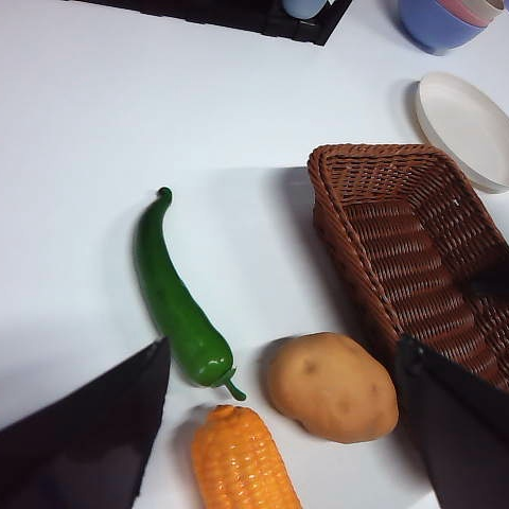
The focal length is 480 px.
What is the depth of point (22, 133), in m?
0.362
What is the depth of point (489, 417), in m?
0.087
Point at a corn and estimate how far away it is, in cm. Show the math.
Location: (244, 467)
Edge pixels: (198, 481), (277, 449)
Apparent size = √((277 - 198)² + (481 - 449)²) = 85 px
Real size ≈ 4.7 cm
Depth = focal length · real size / apparent size = 480 · 4.7 / 85 = 26.5 cm
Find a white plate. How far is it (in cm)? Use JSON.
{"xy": [472, 127], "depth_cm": 67.8}
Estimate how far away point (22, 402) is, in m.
0.277
